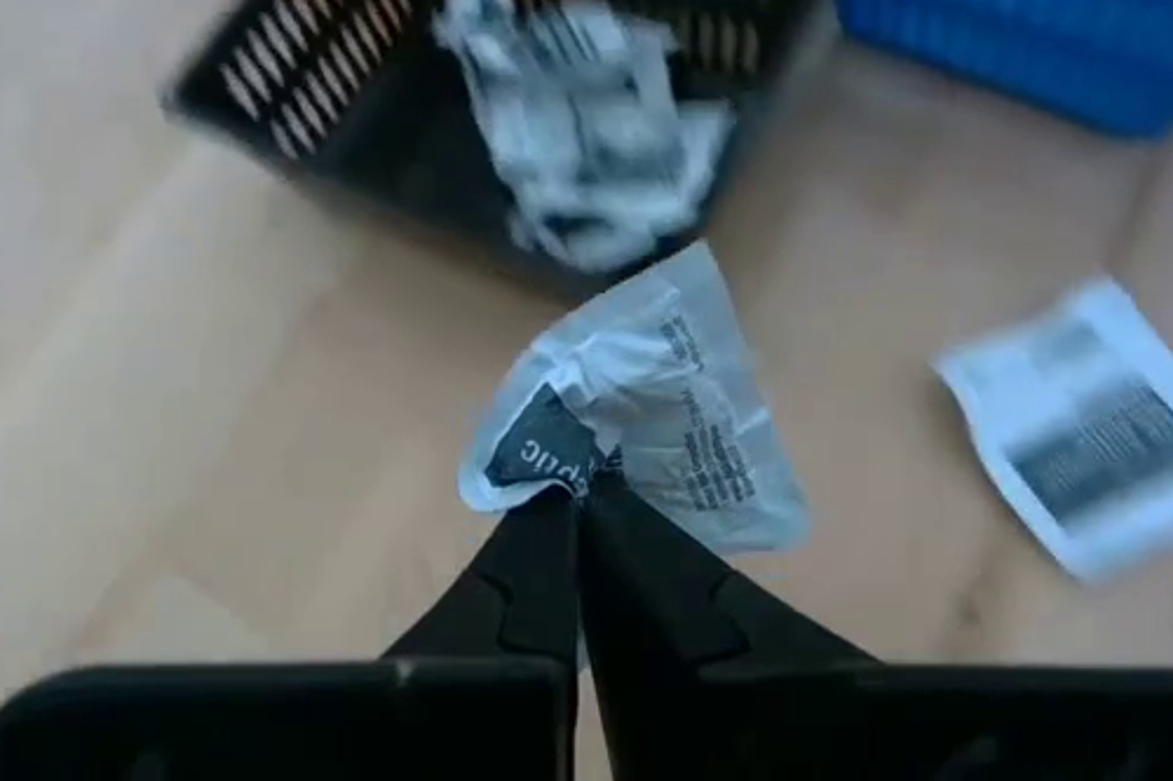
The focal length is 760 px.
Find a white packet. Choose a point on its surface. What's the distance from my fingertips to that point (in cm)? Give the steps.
Where the fingertips would meet: pixel (569, 501), depth ≈ 11.0 cm
White packet: pixel (1110, 449), depth ≈ 17.1 cm
Forward = object depth − fingertip depth = 17.1 − 11.0 = 6.1 cm
Right of the fingertips ≈ 12.9 cm
Down from the fingertips ≈ -0.1 cm
Distance = √(forward² + right² + down²) = √(6.1² + 12.9² + (-0.1)²) = 14.3 cm
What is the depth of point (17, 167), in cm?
29.5
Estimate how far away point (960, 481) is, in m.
0.18
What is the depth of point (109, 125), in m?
0.29
